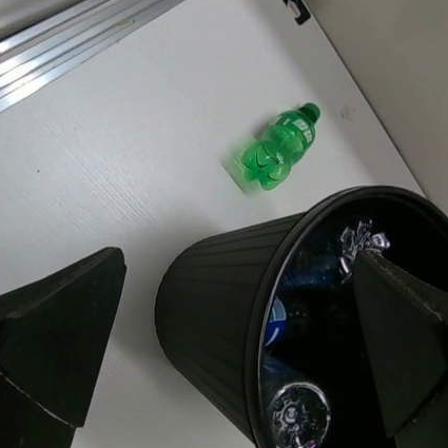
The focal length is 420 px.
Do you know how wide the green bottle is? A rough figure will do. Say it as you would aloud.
Five centimetres

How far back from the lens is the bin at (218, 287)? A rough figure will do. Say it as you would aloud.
Thirty-three centimetres

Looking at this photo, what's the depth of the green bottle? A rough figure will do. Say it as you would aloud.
Fifty-one centimetres

